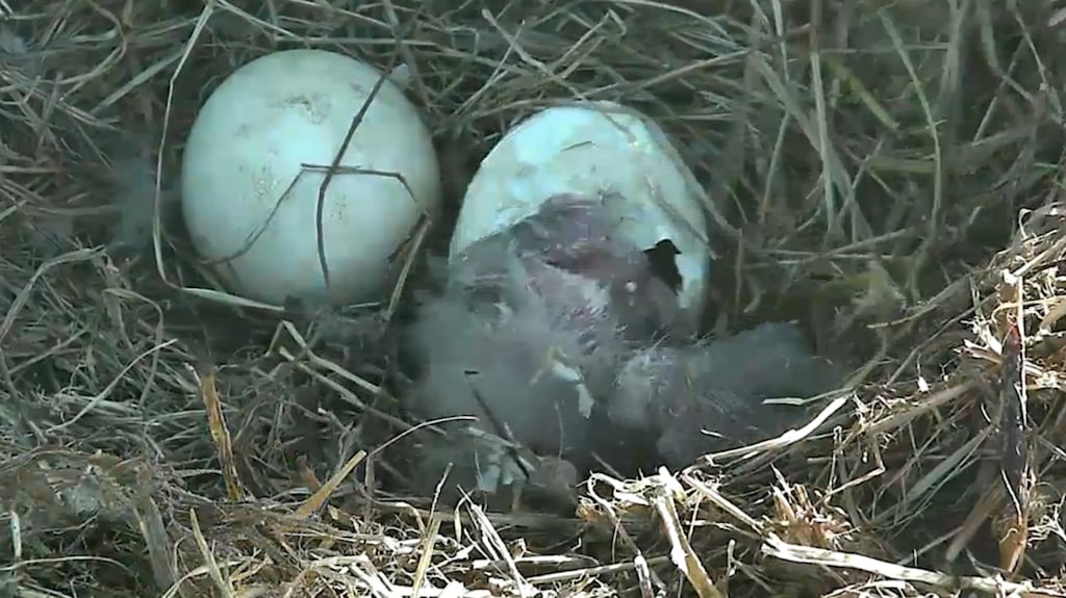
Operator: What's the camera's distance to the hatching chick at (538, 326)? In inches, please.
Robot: 16.4 inches from the camera.
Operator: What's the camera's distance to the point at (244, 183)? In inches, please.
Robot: 17.3 inches from the camera.
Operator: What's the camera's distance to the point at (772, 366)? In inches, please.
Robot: 16.2 inches from the camera.
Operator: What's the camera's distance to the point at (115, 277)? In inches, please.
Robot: 17.9 inches from the camera.
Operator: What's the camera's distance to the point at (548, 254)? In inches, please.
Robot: 16.6 inches from the camera.
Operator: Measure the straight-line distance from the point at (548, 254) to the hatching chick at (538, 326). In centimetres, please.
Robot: Estimated: 1.6 centimetres.
